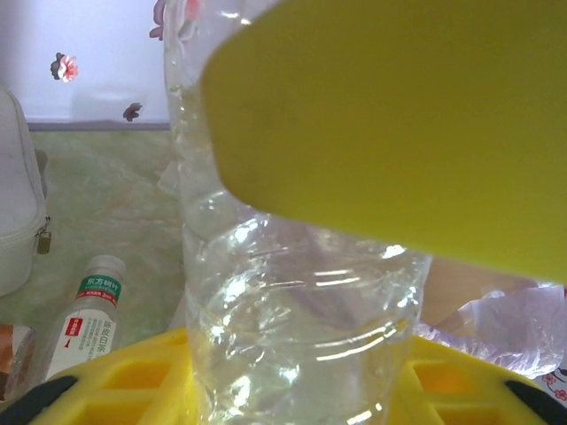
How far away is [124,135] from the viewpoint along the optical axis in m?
0.63

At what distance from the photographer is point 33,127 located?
0.54 m

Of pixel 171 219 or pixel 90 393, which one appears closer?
pixel 90 393

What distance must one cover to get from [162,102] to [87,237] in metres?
0.35

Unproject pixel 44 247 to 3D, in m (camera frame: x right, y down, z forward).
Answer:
(-0.241, 0.036, 0.348)

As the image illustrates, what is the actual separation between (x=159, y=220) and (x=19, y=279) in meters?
0.20

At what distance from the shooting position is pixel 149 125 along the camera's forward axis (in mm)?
692

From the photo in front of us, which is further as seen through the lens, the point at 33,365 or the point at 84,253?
the point at 84,253

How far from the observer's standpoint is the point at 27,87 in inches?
19.67

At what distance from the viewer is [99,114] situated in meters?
0.61

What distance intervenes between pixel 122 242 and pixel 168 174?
16.4 cm

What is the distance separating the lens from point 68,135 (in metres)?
0.56

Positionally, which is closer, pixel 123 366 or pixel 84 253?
pixel 123 366

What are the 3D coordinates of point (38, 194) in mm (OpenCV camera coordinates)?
(-248, -18, 349)

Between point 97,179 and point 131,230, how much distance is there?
0.11m

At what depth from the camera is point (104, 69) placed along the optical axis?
0.56m

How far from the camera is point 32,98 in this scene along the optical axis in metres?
0.52

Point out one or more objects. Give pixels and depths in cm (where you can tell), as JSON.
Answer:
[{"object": "clear bottle", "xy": [292, 320]}, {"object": "white-capped bottle", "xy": [93, 320], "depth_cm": 32.2}]
